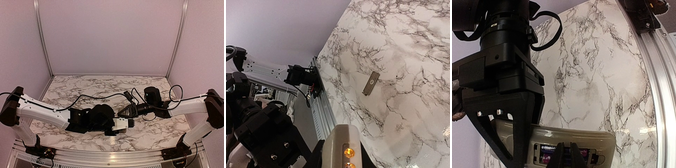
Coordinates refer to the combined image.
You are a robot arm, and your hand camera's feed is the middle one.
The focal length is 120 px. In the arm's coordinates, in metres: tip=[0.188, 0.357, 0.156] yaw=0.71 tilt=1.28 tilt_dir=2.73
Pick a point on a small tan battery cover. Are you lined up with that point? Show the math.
Small tan battery cover: pixel (371, 84)
Spot straight below the gripper: (407, 140)
Error right in the image ≈ -0.057 m
Error up in the image ≈ 0.141 m
Image right, in the arm's axes = (cos(yaw), sin(yaw)) = (cos(0.71), sin(0.71)) = (0.758, 0.652)
Image up, in the arm's axes = (-sin(yaw), cos(yaw)) = (-0.652, 0.758)
Move = error right × image right + error up × image up = -0.057 × (0.758, 0.652) + 0.141 × (-0.652, 0.758) = (-0.135, 0.070) m
Goal = tip + move = (0.188, 0.357) + (-0.135, 0.070) = (0.053, 0.427) m
Distance to move = √((-0.135)² + 0.070²) = 0.152 m
Lined up (within 0.02 m)? 0.152 ≥ 0.02, so no
